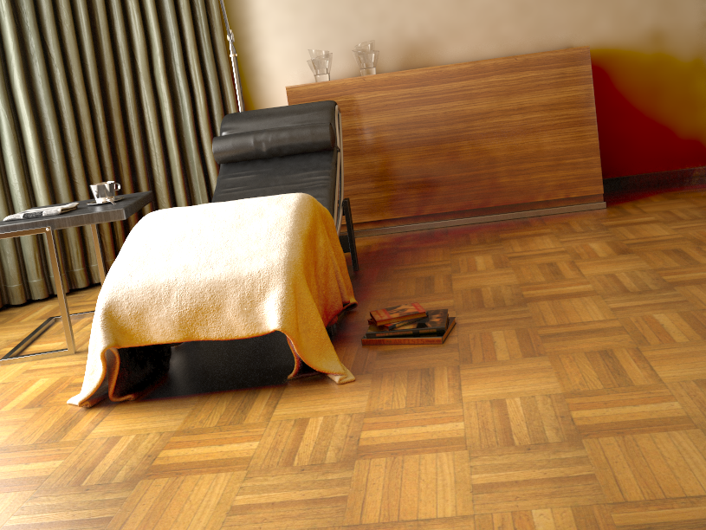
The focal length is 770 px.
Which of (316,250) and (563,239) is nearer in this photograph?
(316,250)

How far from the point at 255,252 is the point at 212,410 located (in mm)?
468

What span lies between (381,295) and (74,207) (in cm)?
126

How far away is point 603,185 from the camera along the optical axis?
4.56 meters

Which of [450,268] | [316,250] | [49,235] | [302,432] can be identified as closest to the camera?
[302,432]

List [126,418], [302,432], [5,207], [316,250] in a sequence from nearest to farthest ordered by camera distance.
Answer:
[302,432], [126,418], [316,250], [5,207]

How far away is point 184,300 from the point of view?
2.29m

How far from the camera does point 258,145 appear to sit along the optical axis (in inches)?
138

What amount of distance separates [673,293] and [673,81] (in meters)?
2.23

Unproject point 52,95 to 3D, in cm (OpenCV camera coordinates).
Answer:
(-153, -86, 388)

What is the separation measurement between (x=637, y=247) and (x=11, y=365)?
2563 mm

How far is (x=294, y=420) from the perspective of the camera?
2109 millimetres

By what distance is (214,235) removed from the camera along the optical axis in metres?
2.47

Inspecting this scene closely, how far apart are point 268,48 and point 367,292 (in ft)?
6.73

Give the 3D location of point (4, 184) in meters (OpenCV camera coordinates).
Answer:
(-1.71, -0.40, 3.80)

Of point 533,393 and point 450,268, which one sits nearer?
point 533,393

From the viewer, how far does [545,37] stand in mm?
4389

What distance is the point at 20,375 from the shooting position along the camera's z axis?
2.83 meters

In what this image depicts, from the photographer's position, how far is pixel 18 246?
153 inches

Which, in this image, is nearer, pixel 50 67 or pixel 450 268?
pixel 450 268

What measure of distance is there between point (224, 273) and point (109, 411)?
54cm

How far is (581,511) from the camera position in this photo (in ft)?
4.97

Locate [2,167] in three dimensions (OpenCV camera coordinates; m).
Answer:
(-1.72, -0.48, 3.78)
